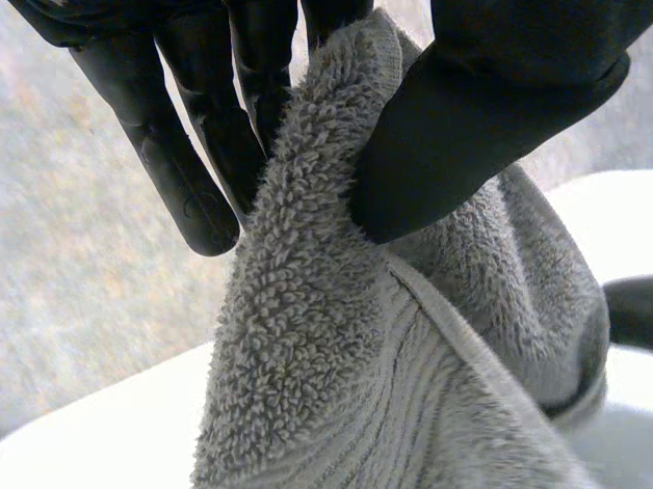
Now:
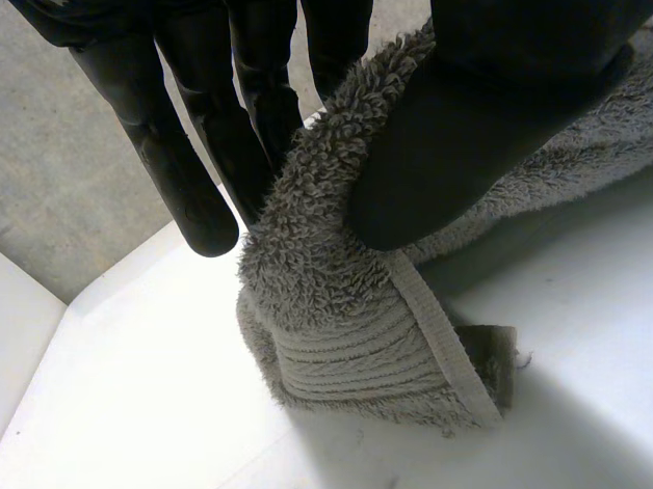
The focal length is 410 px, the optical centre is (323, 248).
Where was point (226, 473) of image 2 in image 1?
out of view
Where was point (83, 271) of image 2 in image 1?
[22, 413]
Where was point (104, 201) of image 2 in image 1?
[70, 348]
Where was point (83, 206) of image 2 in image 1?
[48, 348]
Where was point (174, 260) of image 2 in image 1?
[111, 446]
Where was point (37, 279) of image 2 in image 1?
out of view
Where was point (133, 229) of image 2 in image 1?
[89, 380]
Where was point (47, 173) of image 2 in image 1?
[25, 313]
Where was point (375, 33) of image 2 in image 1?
hidden
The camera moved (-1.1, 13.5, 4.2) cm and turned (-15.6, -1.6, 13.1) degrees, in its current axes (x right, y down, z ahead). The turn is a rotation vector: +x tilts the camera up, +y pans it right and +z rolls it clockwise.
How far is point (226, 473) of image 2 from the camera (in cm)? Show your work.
Match in image 1: out of view, so can't triangulate
Estimated depth ≈ 18.6 cm
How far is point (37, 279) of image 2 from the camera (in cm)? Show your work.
Match in image 1: out of view, so can't triangulate
Estimated depth ≈ 62.6 cm
